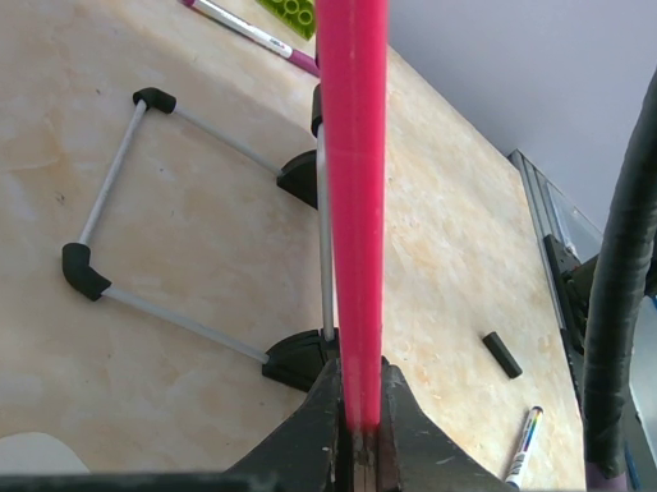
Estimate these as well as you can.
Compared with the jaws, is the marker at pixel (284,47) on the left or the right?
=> left
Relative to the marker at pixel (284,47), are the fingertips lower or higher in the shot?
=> lower
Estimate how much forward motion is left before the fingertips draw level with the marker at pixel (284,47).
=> about 0.398 m
